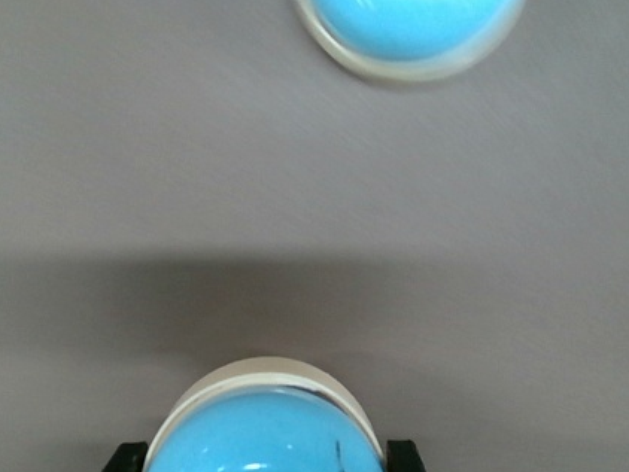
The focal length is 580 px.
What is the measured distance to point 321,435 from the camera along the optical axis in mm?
122

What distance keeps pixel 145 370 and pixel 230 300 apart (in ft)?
0.115

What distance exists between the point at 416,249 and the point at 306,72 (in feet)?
0.202

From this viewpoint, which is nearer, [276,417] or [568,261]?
[276,417]

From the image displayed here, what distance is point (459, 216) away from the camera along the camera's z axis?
173 mm

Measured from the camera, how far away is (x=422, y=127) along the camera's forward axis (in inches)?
6.74

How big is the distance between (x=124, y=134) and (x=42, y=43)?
1.39 inches

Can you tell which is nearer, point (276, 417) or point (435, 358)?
point (276, 417)

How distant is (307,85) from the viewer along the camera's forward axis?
0.558ft

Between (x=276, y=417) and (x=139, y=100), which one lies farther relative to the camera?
(x=139, y=100)

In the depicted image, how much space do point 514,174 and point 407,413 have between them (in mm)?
80

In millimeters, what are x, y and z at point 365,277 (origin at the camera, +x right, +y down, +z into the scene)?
(16, 13, 175)

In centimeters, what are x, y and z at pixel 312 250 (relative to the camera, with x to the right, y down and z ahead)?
(-0.1, 0.5, 17.4)

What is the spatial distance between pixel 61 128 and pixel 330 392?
0.110 m

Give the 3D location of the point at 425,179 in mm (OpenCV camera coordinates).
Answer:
(33, -17, 173)

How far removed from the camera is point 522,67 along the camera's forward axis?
0.556ft

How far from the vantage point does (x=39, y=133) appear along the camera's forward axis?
0.171 m

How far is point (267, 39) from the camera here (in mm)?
169

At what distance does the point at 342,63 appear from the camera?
0.169m

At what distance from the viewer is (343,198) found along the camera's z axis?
0.173 meters

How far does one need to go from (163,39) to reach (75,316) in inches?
3.46
